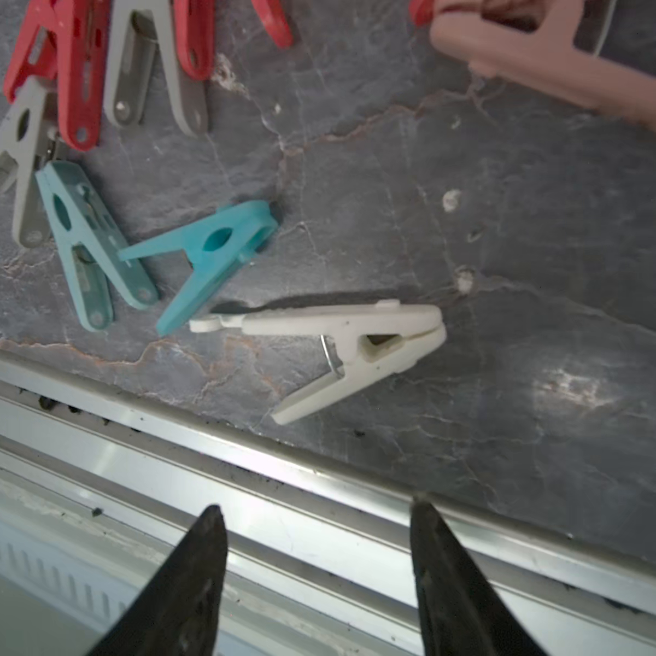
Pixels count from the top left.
- the white pin seen at <346, 340> alignment move from the tool axis: 1cm right, then 4cm up.
- gap fingertips the aluminium rail seen at <290, 454>: 4cm.
- remaining stroke from fingertips to the white pin seen at <346, 340>: 3cm.
